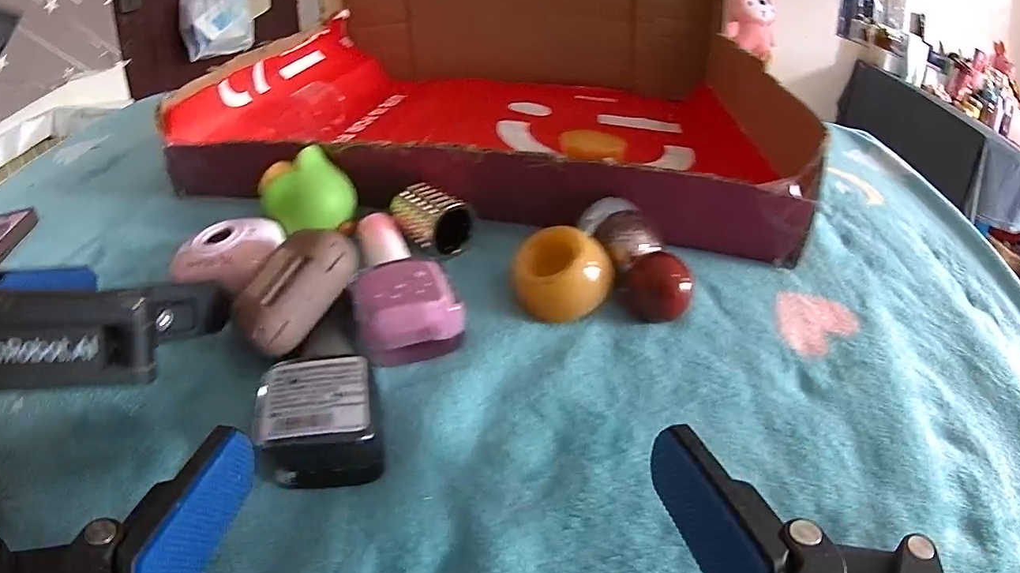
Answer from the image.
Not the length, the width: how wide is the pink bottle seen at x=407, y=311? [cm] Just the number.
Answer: 3.3
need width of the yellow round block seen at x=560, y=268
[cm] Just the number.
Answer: 3.6
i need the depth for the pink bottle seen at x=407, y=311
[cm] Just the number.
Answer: 15.7
